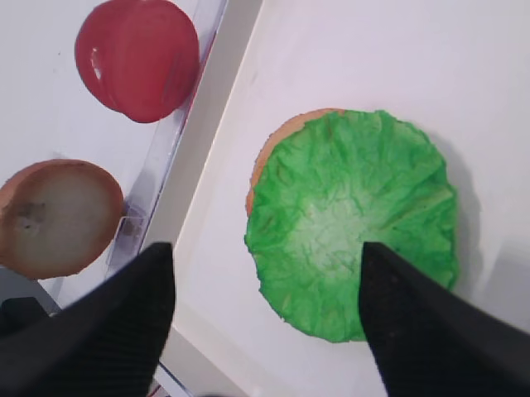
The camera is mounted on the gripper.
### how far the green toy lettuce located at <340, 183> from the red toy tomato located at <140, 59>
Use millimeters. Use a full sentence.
The real-world distance between the green toy lettuce located at <340, 183> and the red toy tomato located at <140, 59> is approximately 151 millimeters.

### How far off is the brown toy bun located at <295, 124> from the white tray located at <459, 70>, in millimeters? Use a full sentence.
The brown toy bun located at <295, 124> lies at a distance from the white tray located at <459, 70> of about 90 millimeters.

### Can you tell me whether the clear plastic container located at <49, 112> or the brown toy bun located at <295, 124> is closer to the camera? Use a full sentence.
From the camera's viewpoint, the closer of the clear plastic container located at <49, 112> and the brown toy bun located at <295, 124> is the brown toy bun.

